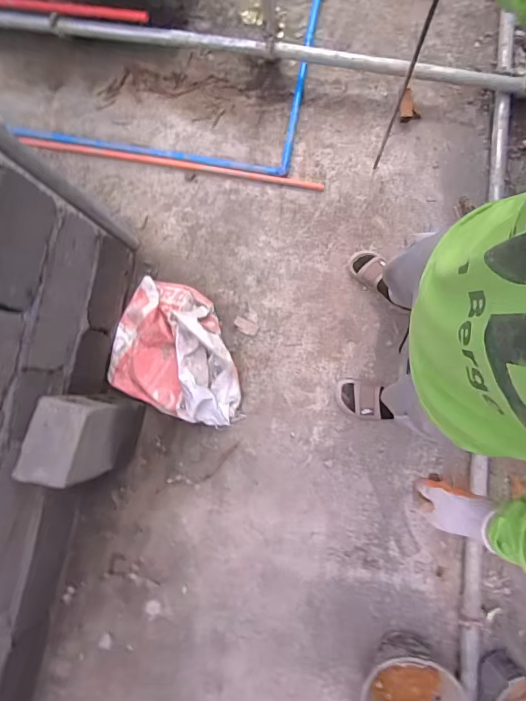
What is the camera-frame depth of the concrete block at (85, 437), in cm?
116.0
